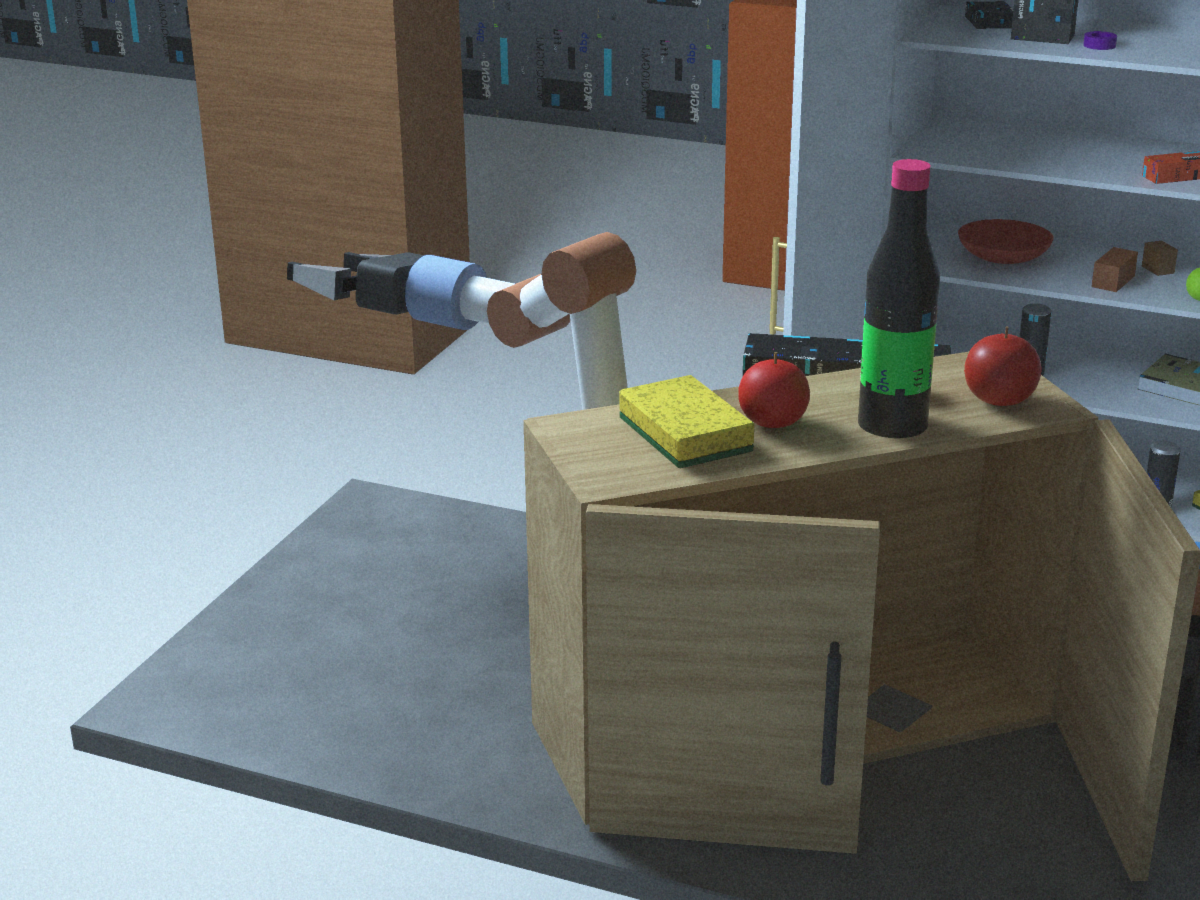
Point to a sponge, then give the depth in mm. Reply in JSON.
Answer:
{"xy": [686, 421], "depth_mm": 1499}

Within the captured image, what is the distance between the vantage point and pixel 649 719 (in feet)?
4.910

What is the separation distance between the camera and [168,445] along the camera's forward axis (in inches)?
143.81

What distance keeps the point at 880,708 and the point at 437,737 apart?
41.9cm

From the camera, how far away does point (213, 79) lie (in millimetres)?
3823

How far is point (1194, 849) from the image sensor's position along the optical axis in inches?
60.46

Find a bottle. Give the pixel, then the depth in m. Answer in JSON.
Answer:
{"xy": [900, 313], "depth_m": 1.477}

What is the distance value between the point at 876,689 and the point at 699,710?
0.311 metres

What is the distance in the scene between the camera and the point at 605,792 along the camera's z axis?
1.537 metres

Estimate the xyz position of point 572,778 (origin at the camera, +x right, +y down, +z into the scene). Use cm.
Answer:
(-2.4, 29.0, 158.9)

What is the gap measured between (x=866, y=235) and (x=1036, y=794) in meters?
1.753

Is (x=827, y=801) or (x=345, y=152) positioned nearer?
(x=827, y=801)

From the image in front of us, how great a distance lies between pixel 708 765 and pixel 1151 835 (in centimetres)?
36.6

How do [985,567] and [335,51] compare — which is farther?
[335,51]

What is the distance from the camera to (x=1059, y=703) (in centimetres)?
168.5

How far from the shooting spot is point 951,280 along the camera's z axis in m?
3.276

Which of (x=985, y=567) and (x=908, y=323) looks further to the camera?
(x=985, y=567)

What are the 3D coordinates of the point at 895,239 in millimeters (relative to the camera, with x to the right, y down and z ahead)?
(240, -171, 1465)

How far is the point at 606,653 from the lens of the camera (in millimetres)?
1473
